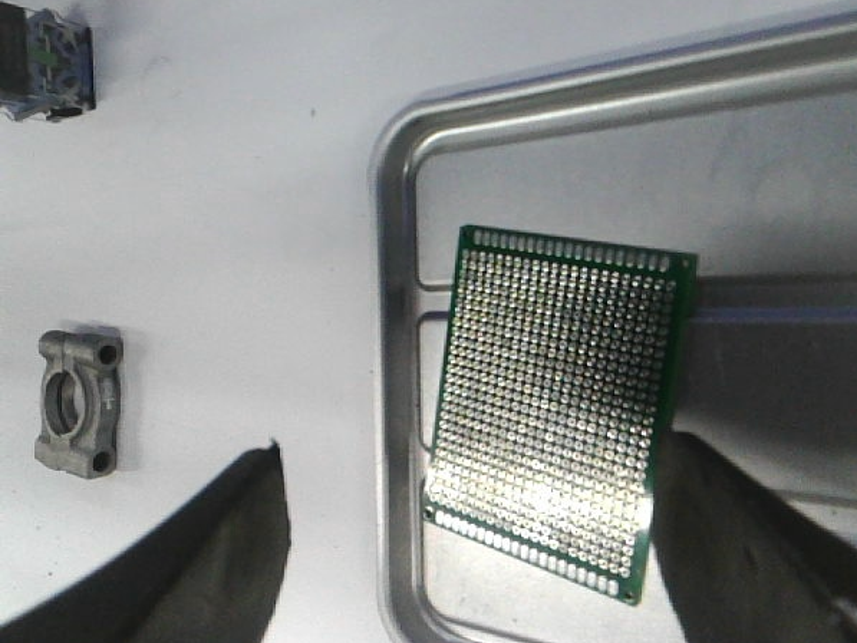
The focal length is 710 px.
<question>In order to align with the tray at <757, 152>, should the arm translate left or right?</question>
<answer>Right</answer>
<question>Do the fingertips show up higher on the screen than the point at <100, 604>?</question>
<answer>Yes</answer>
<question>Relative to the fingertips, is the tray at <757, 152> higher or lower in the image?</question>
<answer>Higher</answer>
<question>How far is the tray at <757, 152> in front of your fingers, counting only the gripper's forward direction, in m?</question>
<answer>Approximately 0.051 m</answer>
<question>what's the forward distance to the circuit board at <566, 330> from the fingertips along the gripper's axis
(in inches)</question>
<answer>Approximately 2.3 in</answer>
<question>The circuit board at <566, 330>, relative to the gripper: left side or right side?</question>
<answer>Right</answer>
